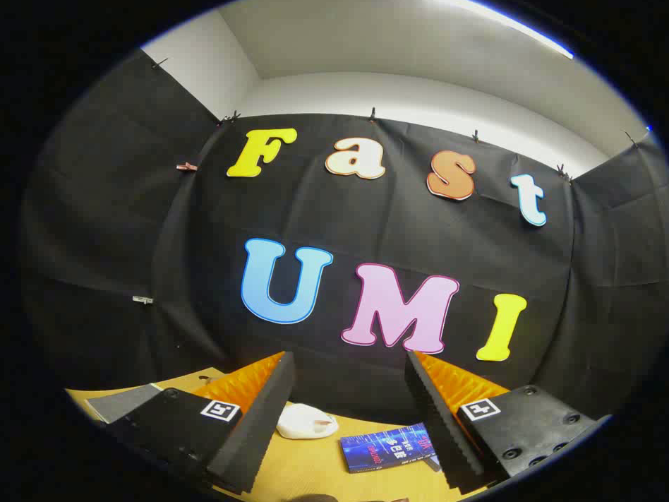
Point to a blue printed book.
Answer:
(387, 448)

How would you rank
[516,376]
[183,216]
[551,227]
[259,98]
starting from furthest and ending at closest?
[259,98] > [183,216] > [551,227] > [516,376]

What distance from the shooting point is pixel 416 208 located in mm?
785

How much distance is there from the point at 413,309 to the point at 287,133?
3.496 ft

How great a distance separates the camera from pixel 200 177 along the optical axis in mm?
1050

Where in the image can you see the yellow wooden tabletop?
(313, 469)

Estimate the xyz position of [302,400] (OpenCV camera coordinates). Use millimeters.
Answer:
(-137, 642, 695)

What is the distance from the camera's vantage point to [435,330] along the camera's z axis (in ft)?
2.215

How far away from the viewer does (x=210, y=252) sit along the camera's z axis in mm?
918

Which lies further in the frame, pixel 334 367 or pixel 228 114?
pixel 228 114

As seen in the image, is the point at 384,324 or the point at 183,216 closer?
the point at 384,324

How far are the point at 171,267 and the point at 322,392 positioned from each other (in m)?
0.934

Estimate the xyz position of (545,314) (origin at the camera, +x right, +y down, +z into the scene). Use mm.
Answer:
(824, 280, 589)

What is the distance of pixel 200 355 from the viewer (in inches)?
33.25

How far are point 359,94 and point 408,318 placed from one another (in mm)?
1341

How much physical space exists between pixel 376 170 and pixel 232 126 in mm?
988

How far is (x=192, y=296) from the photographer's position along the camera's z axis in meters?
0.900

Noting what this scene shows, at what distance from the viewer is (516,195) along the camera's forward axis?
71.8 centimetres

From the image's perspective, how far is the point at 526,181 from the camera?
2.346 feet
